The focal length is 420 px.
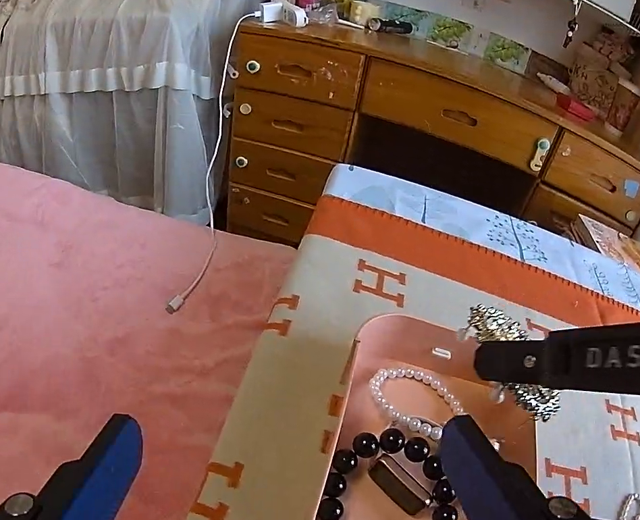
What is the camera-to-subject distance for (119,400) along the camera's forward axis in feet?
1.20

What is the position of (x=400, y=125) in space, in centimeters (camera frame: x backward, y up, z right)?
(-108.5, 36.9, 22.1)

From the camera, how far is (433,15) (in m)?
1.23

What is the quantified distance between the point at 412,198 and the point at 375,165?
0.74 meters

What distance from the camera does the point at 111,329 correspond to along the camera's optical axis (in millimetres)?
427

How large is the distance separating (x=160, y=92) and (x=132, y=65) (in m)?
0.12

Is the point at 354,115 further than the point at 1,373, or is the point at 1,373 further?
the point at 354,115

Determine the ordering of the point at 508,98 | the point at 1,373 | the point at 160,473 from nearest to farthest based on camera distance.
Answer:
the point at 160,473
the point at 1,373
the point at 508,98

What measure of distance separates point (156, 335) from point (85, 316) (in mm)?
98

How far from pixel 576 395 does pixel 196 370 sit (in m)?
0.38

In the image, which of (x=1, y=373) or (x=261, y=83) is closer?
(x=1, y=373)

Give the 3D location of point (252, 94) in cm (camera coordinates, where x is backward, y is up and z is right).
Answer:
(-104.9, 45.1, -17.4)

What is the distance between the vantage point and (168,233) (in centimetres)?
56.9

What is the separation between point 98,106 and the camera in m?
1.06

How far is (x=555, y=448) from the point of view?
10.37 inches

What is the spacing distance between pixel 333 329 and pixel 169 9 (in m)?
0.99

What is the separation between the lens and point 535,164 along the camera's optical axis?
933 mm

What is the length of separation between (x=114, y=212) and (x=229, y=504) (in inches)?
20.38

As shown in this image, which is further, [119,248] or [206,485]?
[119,248]

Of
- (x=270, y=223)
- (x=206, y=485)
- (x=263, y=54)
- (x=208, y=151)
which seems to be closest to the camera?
(x=206, y=485)

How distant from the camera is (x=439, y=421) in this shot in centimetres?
26.7

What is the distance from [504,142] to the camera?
3.057 ft

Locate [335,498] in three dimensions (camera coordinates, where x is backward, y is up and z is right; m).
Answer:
(-0.216, -0.139, 0.012)
